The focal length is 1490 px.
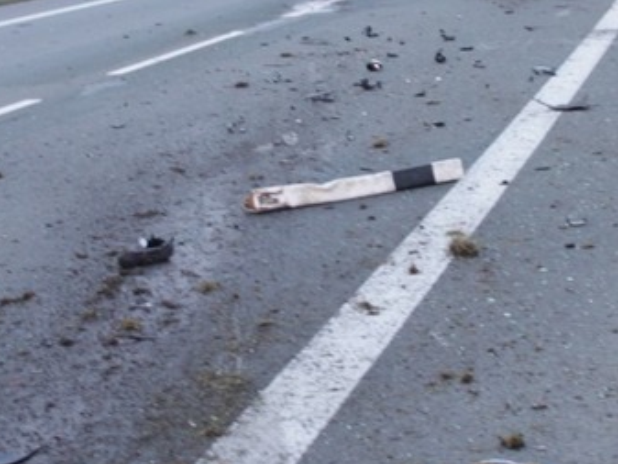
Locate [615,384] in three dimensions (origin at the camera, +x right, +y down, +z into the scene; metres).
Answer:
(1.00, 0.50, 4.80)

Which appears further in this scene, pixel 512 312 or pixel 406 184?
pixel 406 184

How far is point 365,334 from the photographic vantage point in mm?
5366

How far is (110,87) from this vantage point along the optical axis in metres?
11.1

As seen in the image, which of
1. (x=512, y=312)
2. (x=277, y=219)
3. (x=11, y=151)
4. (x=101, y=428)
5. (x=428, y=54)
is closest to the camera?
(x=101, y=428)

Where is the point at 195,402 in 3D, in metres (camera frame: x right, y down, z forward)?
(-0.36, 0.54, 4.81)

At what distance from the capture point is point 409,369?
5.00 m

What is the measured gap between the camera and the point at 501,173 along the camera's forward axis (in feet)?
25.5

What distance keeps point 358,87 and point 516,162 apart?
276 cm

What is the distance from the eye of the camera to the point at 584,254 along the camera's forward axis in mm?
6282

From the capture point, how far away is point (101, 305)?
587 centimetres

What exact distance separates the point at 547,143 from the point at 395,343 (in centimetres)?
347

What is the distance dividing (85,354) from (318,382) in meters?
0.92

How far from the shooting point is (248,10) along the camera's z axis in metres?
16.6

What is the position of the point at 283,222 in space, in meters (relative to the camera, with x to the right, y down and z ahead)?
(-0.12, -0.04, 7.05)

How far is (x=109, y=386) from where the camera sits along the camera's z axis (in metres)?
5.02

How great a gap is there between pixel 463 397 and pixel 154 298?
5.35 feet

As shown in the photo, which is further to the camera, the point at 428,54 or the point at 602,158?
the point at 428,54

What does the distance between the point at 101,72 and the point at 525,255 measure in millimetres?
6414

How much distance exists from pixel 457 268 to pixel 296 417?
167 centimetres

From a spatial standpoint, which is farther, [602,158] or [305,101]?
[305,101]

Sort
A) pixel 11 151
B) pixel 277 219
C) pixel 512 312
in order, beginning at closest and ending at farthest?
1. pixel 512 312
2. pixel 277 219
3. pixel 11 151

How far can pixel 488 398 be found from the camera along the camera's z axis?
4.74 m
